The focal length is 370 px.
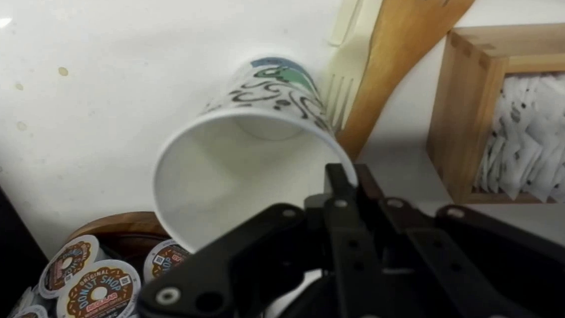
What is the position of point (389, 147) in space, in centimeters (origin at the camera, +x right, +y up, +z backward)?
(7.8, 0.8, -26.6)

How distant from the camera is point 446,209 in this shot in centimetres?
12.3

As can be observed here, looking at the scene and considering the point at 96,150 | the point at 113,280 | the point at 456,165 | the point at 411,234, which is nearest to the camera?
the point at 411,234

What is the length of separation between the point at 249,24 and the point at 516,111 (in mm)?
156

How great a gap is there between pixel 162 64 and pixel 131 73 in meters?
0.023

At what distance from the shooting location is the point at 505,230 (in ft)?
0.366

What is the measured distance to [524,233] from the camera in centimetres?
11.1

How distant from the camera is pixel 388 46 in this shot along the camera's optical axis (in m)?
0.222

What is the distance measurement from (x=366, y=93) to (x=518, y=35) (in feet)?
0.285

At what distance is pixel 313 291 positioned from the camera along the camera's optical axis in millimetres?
90

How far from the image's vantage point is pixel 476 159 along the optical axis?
0.653 feet

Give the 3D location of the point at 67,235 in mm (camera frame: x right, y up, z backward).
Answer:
(-194, -69, -329)

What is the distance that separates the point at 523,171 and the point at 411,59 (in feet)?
0.291

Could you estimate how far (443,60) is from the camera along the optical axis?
22.8cm

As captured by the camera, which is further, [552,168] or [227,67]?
[227,67]

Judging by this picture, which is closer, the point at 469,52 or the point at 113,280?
the point at 469,52

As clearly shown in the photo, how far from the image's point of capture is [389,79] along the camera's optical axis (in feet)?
0.763
